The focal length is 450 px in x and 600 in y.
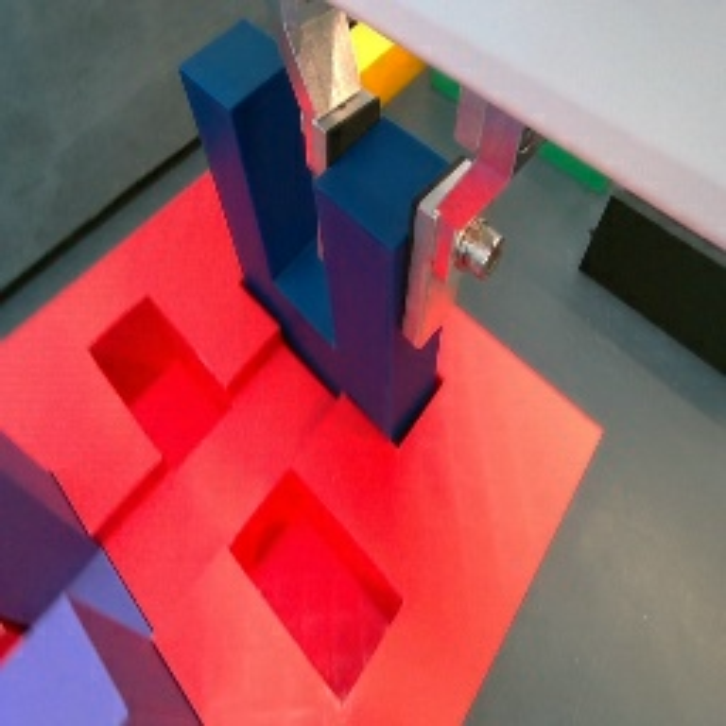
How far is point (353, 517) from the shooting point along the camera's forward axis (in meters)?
0.17

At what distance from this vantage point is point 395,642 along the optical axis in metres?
0.16

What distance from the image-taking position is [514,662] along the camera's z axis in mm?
201

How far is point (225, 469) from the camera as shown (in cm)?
19.4

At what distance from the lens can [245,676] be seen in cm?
15.2

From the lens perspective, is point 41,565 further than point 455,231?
Yes

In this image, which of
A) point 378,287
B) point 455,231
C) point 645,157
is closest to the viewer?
point 645,157

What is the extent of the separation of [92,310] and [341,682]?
0.18 metres

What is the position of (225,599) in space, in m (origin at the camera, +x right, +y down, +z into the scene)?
(-0.047, 0.064, 0.162)

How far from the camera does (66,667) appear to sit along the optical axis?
104mm

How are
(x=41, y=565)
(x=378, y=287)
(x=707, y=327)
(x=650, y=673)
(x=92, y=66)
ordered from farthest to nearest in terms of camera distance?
(x=92, y=66) → (x=707, y=327) → (x=650, y=673) → (x=41, y=565) → (x=378, y=287)

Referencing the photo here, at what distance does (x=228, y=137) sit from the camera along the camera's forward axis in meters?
0.16

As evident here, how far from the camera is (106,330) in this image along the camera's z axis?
8.36 inches

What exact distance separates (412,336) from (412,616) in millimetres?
78

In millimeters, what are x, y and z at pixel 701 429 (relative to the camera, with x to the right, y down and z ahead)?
(197, 27, 249)

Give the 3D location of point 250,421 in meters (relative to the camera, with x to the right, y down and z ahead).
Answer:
(-0.047, 0.019, 0.204)

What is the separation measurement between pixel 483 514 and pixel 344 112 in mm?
122

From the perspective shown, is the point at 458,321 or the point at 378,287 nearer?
the point at 378,287

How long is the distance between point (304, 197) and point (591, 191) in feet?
0.81

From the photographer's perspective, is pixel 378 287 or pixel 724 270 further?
pixel 724 270

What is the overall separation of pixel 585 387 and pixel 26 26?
39.0 centimetres

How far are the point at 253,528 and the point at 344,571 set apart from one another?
0.05 meters

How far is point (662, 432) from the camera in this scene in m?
0.25
